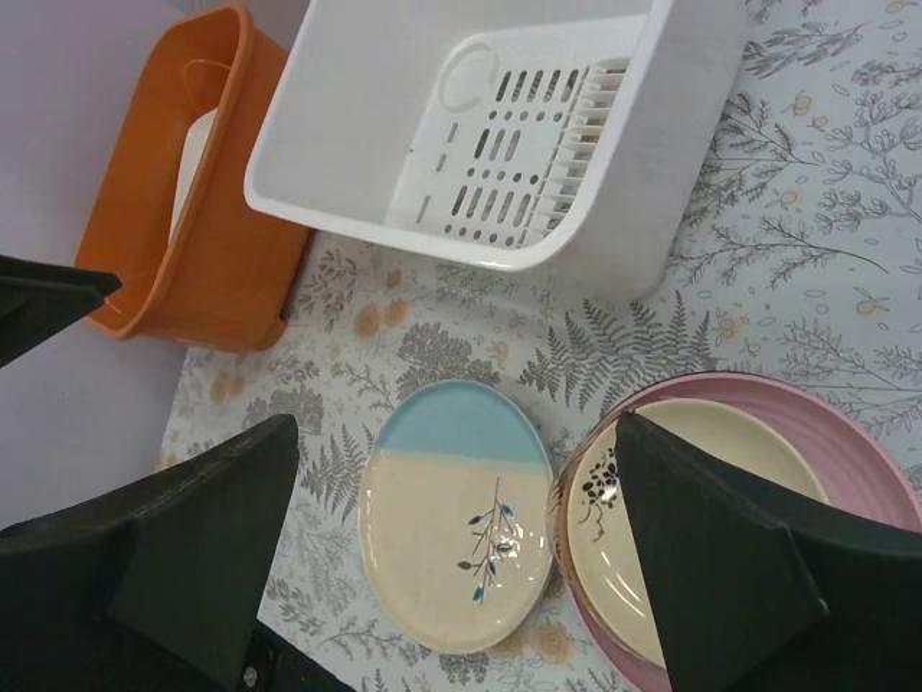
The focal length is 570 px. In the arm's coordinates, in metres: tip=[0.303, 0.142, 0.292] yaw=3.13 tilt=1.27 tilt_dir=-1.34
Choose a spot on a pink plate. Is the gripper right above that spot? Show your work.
Pink plate: pixel (859, 476)
Where the gripper would land: (723, 490)
Gap right in the picture ≈ 0.075 m
Gap up in the picture ≈ 0.003 m
Picture right, in the arm's axes = (cos(yaw), sin(yaw)) = (cos(3.13), sin(3.13)) = (-1.000, 0.012)
Picture up, in the arm's axes = (-sin(yaw), cos(yaw)) = (-0.012, -1.000)
Move = gap right × picture right + gap up × picture up = 0.075 × (-1.000, 0.012) + 0.003 × (-0.012, -1.000) = (-0.075, -0.002) m
New position = tip + move = (0.303, 0.142) + (-0.075, -0.002) = (0.228, 0.140) m
Length of the move = √((-0.075)² + (-0.002)²) = 0.075 m
Lined up (within 0.02 m)? 0.075 ≥ 0.02, so no
